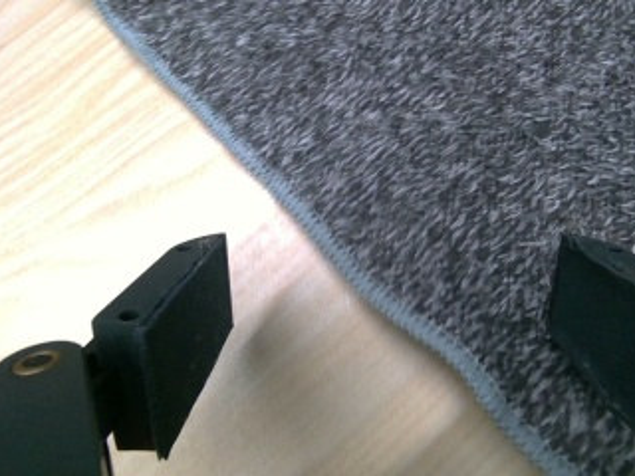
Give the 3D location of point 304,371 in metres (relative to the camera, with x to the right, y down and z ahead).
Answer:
(-0.003, 0.033, 0.107)

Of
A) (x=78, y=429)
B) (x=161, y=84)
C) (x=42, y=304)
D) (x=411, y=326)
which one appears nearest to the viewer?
(x=78, y=429)

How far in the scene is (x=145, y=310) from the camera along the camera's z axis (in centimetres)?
6.9

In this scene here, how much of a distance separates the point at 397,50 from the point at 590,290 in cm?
9.4

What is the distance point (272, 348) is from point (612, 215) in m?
0.09

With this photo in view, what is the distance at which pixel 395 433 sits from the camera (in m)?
0.10

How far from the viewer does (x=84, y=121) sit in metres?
0.15

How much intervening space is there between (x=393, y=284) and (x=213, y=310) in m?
0.04

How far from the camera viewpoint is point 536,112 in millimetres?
118

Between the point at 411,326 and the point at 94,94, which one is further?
the point at 94,94

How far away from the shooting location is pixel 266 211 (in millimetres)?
124

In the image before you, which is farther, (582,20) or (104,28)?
(104,28)

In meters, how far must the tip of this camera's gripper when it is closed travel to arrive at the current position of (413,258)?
0.007

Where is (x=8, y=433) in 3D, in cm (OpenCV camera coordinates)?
(-3.5, 2.3, 5.3)

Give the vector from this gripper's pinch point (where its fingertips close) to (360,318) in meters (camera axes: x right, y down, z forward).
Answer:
(-0.008, 0.013, -0.004)

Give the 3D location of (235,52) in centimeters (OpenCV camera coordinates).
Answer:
(-2.7, -6.2, 14.6)

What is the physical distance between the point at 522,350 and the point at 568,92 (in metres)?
0.08

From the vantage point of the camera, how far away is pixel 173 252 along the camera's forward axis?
87mm

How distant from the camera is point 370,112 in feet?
0.42

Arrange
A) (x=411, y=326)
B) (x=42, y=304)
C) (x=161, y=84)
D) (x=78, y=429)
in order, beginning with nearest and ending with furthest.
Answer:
(x=78, y=429)
(x=411, y=326)
(x=42, y=304)
(x=161, y=84)

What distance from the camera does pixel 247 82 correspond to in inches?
5.55

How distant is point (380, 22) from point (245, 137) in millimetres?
59

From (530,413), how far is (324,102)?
10.1 cm

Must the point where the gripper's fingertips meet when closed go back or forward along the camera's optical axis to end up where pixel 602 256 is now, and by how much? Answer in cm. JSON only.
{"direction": "back", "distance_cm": 3.9}

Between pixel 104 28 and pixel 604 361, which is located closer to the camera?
pixel 604 361

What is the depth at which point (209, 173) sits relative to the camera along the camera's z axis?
13.2 centimetres

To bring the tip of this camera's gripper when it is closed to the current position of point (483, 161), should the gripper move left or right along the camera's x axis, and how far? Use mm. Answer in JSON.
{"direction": "right", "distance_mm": 27}
